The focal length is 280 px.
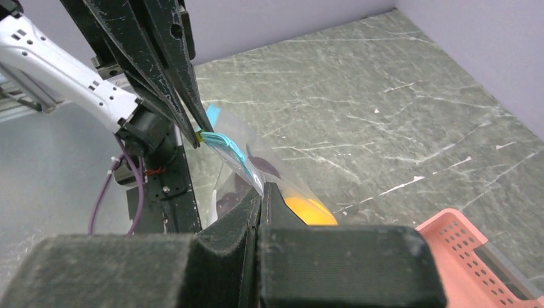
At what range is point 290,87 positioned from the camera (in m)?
0.688

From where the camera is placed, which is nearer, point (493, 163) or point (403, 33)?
point (493, 163)

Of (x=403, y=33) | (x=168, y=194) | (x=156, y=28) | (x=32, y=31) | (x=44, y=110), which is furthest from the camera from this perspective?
(x=403, y=33)

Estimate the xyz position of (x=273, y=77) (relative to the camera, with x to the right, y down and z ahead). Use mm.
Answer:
(-9, -190, 707)

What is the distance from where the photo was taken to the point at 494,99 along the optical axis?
0.633 m

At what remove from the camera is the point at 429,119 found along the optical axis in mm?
614

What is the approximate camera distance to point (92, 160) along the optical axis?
1.967 ft

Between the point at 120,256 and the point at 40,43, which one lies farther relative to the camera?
the point at 40,43

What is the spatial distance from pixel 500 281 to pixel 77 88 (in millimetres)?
683

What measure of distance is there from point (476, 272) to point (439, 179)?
17.4cm

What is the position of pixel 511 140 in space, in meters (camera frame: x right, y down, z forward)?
(0.490, -0.026, 0.574)

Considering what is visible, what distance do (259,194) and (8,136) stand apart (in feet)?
2.696

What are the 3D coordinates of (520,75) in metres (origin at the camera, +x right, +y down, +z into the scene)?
(0.513, -0.163, 0.579)

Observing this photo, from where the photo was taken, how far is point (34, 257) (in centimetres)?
3.2

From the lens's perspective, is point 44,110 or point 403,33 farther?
point 403,33

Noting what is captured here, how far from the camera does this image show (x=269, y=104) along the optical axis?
2.171 ft

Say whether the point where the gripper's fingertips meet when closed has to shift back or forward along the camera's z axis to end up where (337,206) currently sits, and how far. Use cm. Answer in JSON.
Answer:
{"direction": "forward", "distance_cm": 37.0}

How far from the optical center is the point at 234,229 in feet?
0.269

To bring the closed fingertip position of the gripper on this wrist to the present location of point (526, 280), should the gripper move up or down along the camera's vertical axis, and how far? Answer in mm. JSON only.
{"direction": "down", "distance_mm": 151}

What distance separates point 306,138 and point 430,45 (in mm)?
455

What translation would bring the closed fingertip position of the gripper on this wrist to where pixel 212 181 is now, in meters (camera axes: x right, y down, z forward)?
(-0.124, 0.039, 0.412)

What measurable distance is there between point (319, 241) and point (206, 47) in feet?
2.594

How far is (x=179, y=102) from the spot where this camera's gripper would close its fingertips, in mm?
96

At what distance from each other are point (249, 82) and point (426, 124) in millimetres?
427

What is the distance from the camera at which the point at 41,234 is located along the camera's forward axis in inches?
20.38

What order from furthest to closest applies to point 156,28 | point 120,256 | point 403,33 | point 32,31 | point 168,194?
point 403,33
point 168,194
point 32,31
point 156,28
point 120,256

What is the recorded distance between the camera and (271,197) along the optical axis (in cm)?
11.4
